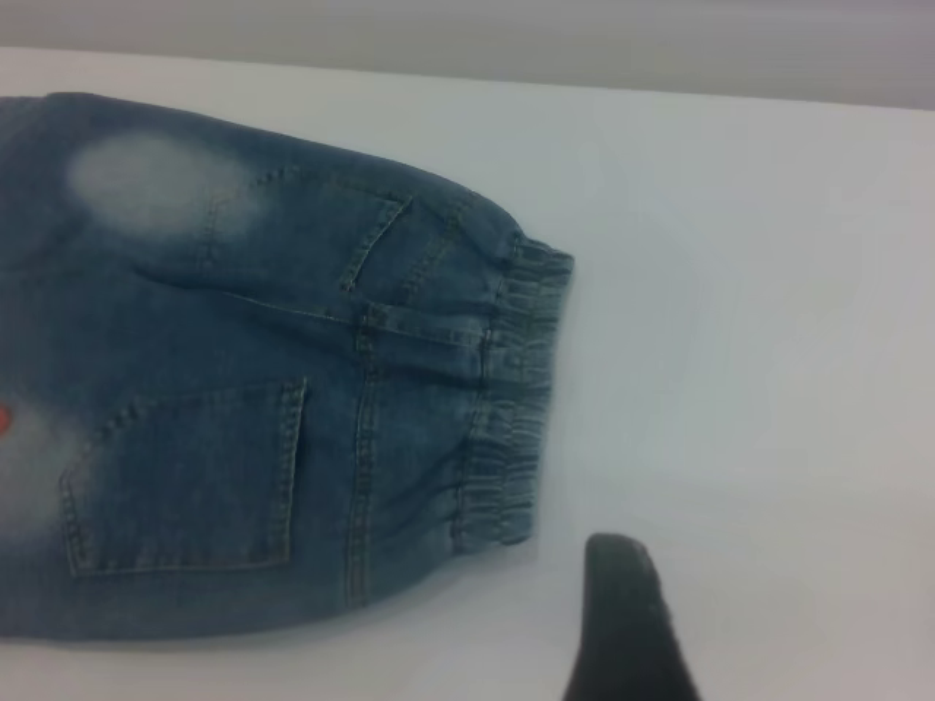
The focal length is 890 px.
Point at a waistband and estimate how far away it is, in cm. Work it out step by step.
Location: (512, 395)
Endpoints: (481, 393), (546, 404)
Size in pixels = sqrt((546 - 481)^2 + (404 - 393)^2) = 66 px
Physical size ≈ 3.8 cm
Distance from the camera = focal length * physical size / size in pixels = 890 * 3.8 / 66 = 51.2 cm
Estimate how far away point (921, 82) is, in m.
0.73
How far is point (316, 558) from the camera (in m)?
0.46
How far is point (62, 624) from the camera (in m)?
0.45
